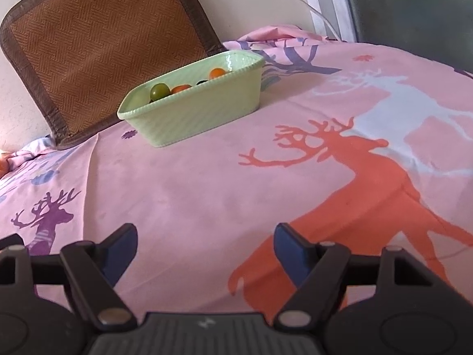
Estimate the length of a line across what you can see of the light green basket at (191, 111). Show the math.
True span ≈ 14.6 cm
Opposite edges: (129, 123), (261, 73)
Span in pixels = sqrt((261 - 129)^2 + (123 - 73)^2) = 141 px
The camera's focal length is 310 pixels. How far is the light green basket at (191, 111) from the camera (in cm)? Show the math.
Distance from the camera = focal length * true span / span in pixels = 310 * 14.6 / 141 = 32.1 cm
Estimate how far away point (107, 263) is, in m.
0.096
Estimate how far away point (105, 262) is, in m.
0.095
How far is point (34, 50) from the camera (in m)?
0.510
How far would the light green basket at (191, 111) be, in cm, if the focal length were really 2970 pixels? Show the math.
Distance from the camera = focal length * true span / span in pixels = 2970 * 14.6 / 141 = 307.5 cm
